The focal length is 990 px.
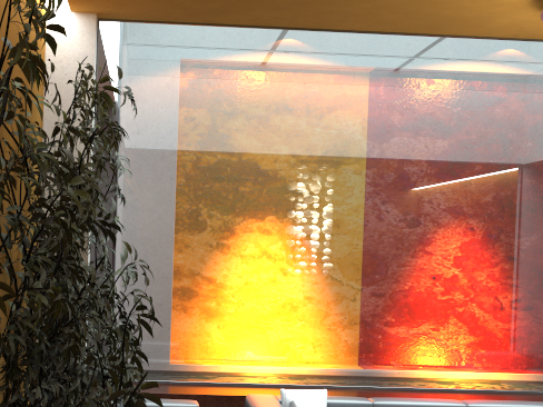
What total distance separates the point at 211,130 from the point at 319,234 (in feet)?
4.36

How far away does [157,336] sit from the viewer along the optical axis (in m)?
8.63

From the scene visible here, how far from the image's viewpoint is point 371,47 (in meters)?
8.97

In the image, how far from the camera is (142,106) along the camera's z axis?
870cm

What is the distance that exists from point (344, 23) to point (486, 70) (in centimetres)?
424

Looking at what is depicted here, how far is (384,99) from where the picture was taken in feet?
29.4

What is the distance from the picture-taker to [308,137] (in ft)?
29.1

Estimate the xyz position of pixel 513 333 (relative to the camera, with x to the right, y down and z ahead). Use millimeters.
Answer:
(2179, 1176, 9034)

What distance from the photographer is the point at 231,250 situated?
28.7ft

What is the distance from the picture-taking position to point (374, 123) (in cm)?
895

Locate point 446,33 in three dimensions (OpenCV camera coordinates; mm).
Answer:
(916, -887, 5350)

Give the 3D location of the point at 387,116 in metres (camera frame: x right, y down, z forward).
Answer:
(1.03, -0.77, 8.97)

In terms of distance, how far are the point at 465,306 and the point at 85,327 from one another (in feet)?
21.1

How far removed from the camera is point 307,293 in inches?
347

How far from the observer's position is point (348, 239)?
29.1 feet

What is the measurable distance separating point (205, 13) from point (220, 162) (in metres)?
3.81

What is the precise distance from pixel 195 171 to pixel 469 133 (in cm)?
248

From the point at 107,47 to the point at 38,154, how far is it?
3.80m
